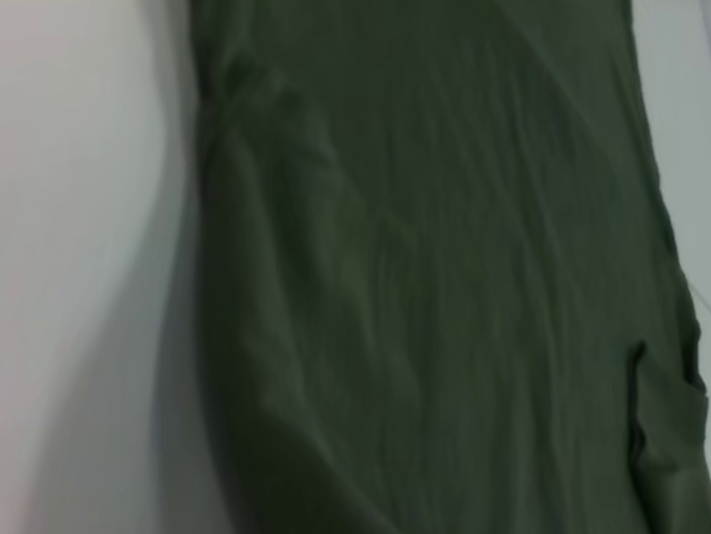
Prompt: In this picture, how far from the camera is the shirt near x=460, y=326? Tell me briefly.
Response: Looks like 35 centimetres.

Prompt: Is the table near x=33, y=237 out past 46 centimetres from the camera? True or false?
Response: False.

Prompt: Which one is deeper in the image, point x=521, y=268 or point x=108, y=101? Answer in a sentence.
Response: It would be point x=521, y=268.

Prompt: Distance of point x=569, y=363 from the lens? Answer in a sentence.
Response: I'd say 44 centimetres.

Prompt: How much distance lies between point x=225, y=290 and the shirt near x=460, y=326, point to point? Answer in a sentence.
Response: I'd say 14 centimetres.

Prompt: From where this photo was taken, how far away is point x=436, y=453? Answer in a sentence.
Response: The depth is 31 centimetres.

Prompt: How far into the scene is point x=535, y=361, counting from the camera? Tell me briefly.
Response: Roughly 40 centimetres.

